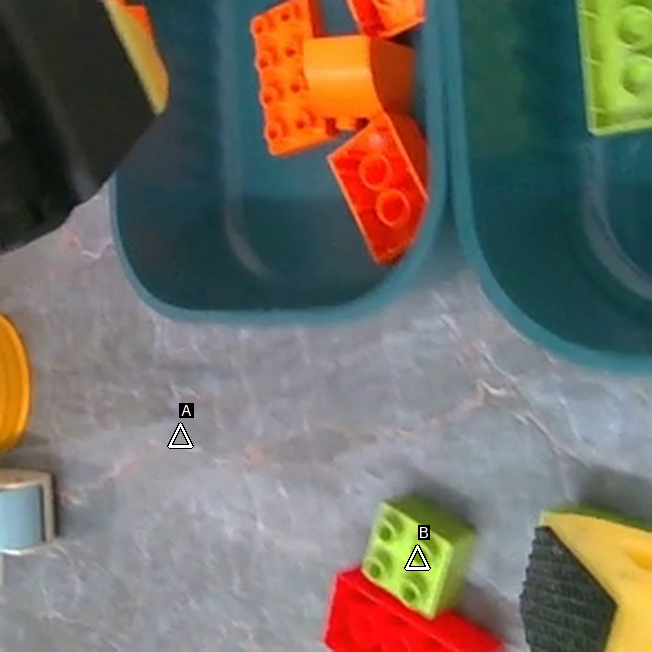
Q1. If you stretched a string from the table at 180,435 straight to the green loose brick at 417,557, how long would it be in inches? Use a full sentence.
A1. The distance of the table at 180,435 from the green loose brick at 417,557 is about 6.1 in.

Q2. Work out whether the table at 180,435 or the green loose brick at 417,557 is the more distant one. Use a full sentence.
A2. Of the table at 180,435 and the green loose brick at 417,557, the one farther from the camera is the table.

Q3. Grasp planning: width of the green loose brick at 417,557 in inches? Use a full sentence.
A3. In reality, the green loose brick at 417,557 is 1.5 in wide.

